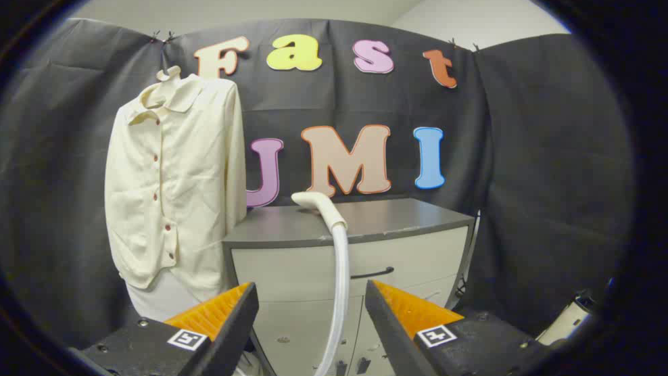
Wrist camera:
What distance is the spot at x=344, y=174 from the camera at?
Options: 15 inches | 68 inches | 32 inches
32 inches

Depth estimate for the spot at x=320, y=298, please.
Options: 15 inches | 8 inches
15 inches

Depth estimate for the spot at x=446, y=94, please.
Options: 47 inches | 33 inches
33 inches

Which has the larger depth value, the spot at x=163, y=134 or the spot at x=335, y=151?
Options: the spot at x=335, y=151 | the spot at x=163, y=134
the spot at x=335, y=151

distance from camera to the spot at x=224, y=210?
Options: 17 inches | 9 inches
17 inches

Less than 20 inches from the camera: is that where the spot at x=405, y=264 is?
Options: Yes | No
Yes

